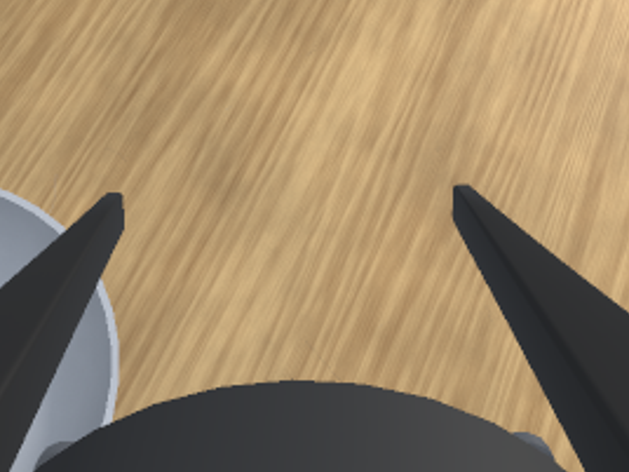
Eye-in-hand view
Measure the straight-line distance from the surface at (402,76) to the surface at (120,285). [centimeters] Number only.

18.8

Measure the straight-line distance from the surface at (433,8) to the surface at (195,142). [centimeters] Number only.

16.2

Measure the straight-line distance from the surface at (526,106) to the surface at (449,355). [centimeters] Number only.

14.7

